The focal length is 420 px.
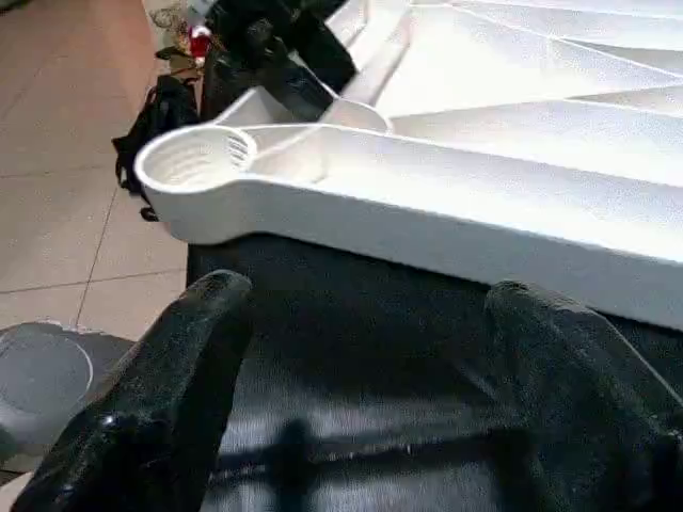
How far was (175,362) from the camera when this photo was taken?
0.07 metres

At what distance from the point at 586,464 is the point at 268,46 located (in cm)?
28.4

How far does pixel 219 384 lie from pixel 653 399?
0.07 meters

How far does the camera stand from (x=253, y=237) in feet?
0.82

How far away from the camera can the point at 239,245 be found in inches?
9.71

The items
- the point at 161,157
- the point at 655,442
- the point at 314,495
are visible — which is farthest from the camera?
the point at 161,157

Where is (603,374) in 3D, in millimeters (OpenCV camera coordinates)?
(40, 18, 63)

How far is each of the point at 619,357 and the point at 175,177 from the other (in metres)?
0.25

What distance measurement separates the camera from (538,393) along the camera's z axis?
0.260ft

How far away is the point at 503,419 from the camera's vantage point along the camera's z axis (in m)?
0.17

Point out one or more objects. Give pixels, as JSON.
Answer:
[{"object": "dark bag", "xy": [159, 118]}]

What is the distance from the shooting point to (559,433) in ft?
0.24

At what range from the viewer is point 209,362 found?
7.3 cm

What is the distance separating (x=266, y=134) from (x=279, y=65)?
0.05m

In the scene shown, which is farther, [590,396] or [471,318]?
[471,318]

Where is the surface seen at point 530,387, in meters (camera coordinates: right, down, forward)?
(0.038, 0.026, 0.082)

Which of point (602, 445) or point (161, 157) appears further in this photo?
point (161, 157)

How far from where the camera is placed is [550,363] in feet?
0.25
